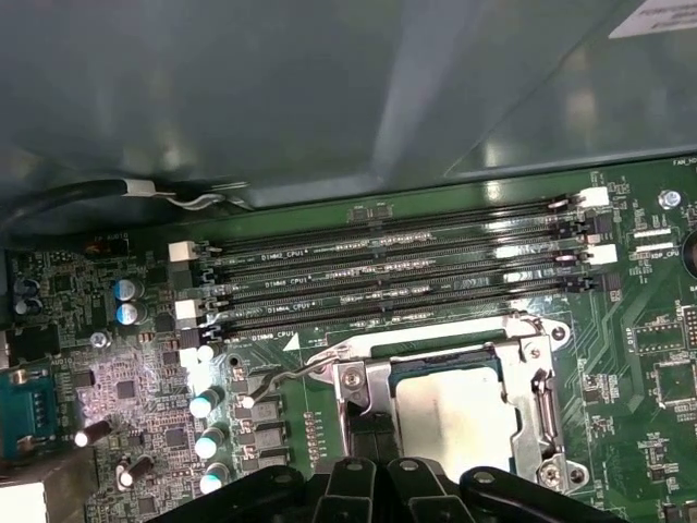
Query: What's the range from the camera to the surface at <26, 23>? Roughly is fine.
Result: approximately 5 centimetres
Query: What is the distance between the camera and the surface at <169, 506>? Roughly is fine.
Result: approximately 17 centimetres
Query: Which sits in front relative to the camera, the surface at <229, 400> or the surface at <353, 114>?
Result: the surface at <353, 114>
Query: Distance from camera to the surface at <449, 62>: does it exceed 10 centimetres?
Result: no
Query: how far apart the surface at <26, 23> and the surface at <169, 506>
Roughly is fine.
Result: approximately 17 centimetres
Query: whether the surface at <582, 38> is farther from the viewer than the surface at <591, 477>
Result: no
